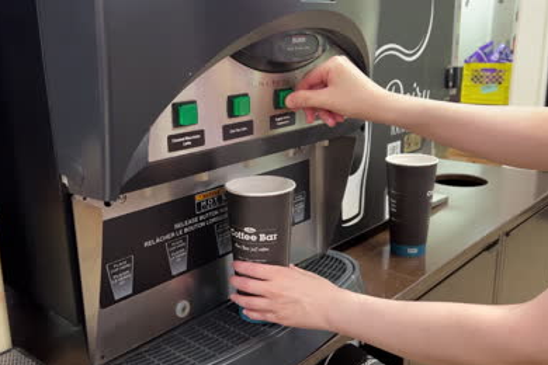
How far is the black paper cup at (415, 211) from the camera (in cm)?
102.2
